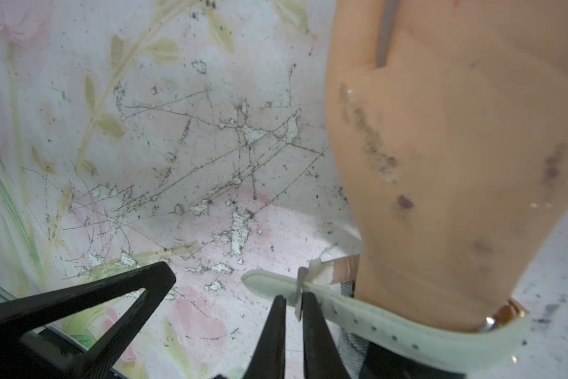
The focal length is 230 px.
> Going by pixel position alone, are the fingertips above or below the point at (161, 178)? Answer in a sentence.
The fingertips appear below the point at (161, 178) in the frame.
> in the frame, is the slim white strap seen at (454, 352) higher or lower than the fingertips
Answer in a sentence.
In the frame, the slim white strap seen at (454, 352) appears lower than the fingertips.
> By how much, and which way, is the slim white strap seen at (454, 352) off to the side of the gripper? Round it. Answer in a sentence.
I'd say 5 centimetres to the right.
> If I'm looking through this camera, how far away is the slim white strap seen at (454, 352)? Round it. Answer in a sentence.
It's roughly 7 centimetres from the lens.
